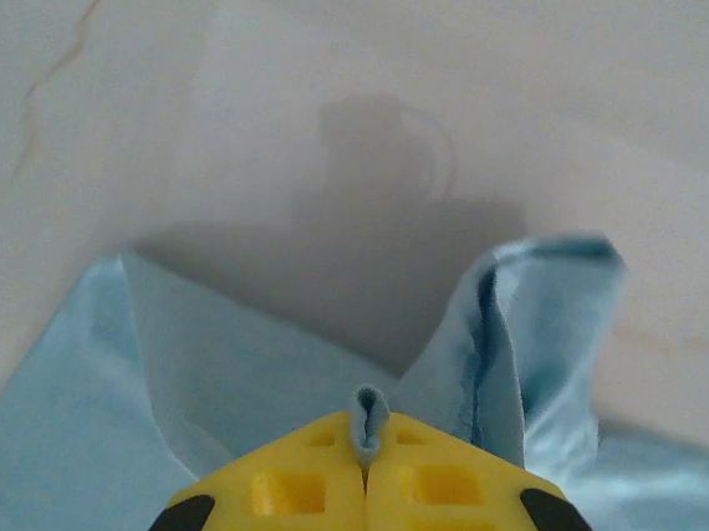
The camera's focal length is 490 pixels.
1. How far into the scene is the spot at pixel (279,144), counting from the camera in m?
approximately 0.177 m
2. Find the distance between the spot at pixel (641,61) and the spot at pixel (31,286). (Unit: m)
approximately 0.243 m
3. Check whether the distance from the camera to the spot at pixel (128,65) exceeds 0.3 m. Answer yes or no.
no
